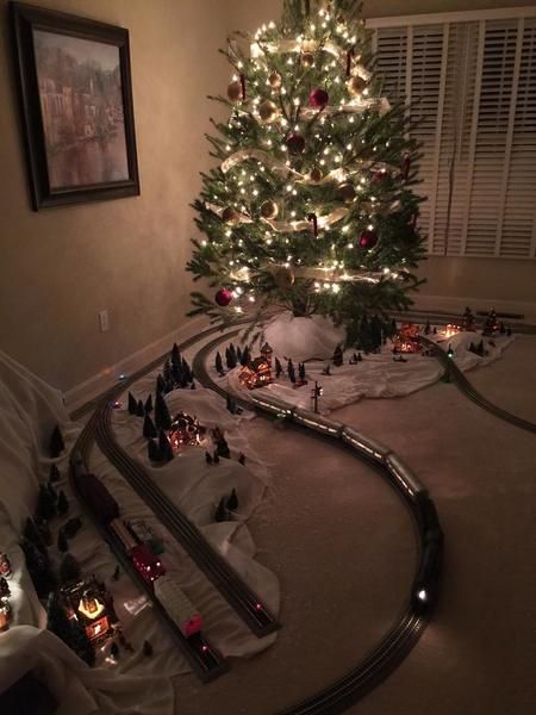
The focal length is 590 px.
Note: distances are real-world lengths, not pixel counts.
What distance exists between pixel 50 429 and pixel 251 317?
1.90 metres

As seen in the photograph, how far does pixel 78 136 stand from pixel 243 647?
2.76 metres

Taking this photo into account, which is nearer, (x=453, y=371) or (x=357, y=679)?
(x=357, y=679)

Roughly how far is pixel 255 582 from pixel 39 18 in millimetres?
2795

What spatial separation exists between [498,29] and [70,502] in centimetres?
441

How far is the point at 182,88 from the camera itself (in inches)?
167

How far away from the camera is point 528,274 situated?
493 cm

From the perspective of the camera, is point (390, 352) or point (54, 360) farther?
point (390, 352)

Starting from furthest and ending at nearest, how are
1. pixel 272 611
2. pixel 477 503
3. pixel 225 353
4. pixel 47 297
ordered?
pixel 225 353 > pixel 47 297 > pixel 477 503 > pixel 272 611

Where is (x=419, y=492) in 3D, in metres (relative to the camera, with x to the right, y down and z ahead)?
(0.62, 0.55, 2.40)

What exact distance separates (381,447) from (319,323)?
4.96 ft

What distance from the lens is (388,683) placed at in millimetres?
1661

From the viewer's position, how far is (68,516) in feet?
7.91

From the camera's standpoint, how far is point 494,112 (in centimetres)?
458

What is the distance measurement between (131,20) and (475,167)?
2.84m

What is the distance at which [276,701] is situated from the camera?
5.32ft

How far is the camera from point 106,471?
8.88 ft

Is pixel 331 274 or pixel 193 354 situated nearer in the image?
pixel 331 274

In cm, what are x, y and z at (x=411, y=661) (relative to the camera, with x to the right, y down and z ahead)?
(42, 89, 173)

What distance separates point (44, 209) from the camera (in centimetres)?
312

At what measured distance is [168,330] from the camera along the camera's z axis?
445 centimetres

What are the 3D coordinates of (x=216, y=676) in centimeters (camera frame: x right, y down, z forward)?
(-15, 92, 170)

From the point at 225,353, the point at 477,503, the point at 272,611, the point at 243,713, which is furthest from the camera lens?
the point at 225,353
